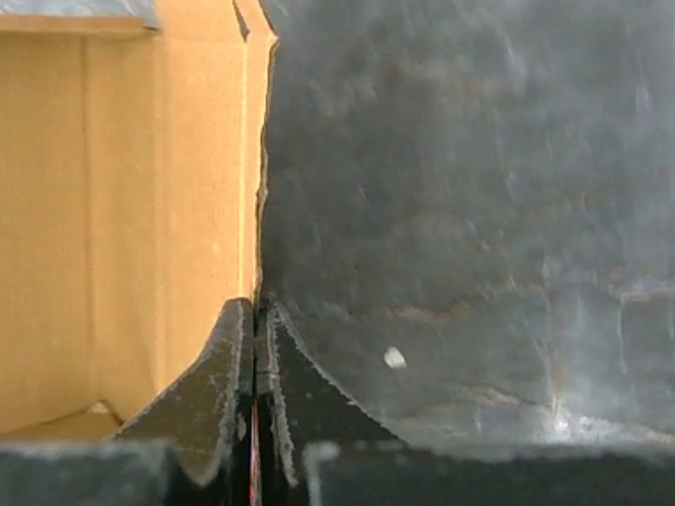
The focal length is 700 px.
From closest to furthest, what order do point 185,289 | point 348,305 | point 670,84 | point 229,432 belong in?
1. point 229,432
2. point 670,84
3. point 185,289
4. point 348,305

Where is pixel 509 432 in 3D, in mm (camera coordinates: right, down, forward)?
(53, 56, 223)

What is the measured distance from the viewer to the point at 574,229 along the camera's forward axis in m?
0.217

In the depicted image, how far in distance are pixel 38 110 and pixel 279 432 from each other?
0.193 metres

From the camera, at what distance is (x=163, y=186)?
0.233 meters

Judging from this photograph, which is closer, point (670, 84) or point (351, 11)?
point (670, 84)

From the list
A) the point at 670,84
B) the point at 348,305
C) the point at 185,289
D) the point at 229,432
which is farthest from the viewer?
the point at 348,305

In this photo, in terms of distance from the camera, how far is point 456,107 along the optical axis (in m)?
0.239

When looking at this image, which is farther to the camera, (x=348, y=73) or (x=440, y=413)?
(x=348, y=73)

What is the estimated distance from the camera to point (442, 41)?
244mm

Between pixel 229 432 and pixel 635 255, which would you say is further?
pixel 635 255

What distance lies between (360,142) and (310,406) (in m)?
0.177

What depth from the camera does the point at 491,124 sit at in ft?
0.763

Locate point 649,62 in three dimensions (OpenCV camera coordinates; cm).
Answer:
(9.0, -5.6, 20.9)

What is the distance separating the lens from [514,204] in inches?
8.94

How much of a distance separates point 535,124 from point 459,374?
0.084 m

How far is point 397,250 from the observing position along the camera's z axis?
0.247m

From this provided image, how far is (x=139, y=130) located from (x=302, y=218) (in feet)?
0.231

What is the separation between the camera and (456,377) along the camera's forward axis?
233 millimetres

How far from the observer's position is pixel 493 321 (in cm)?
22.8

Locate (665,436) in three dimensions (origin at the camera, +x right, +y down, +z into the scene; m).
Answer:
(0.090, 0.050, 0.201)

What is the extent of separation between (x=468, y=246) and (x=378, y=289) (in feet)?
0.118

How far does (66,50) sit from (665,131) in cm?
19.4
